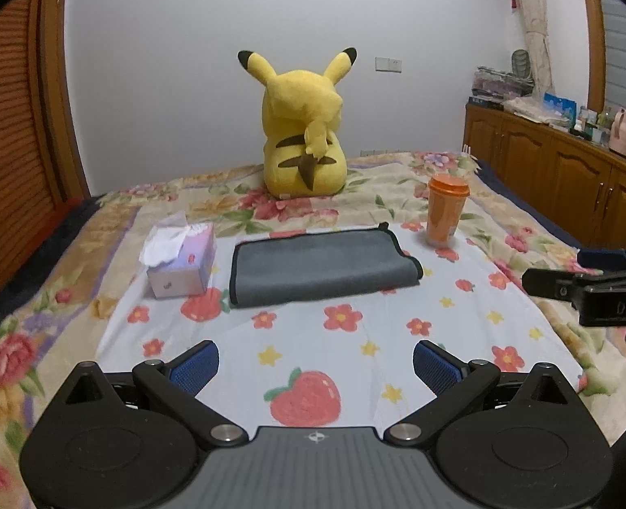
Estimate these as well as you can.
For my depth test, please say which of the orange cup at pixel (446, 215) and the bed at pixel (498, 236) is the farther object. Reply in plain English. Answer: Out of the orange cup at pixel (446, 215) and the bed at pixel (498, 236), the one further from the camera is the bed.
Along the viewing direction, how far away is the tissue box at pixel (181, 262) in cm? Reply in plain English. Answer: The tissue box at pixel (181, 262) lies at roughly 44.1 cm from the camera.
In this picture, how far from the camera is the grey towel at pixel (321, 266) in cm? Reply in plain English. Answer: The scene depth at the grey towel at pixel (321, 266) is 49.8 cm.
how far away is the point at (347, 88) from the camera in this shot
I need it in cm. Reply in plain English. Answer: In camera coordinates, the point at (347, 88) has a depth of 162.4 cm.
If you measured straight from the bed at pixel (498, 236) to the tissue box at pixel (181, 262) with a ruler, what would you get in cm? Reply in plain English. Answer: The 3D distance between the bed at pixel (498, 236) and the tissue box at pixel (181, 262) comes to 69.9 cm.
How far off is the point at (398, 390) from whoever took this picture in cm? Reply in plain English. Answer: Relative to the camera, the point at (398, 390) sits at a depth of 31.0 cm.
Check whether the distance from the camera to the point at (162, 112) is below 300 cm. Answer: Yes.
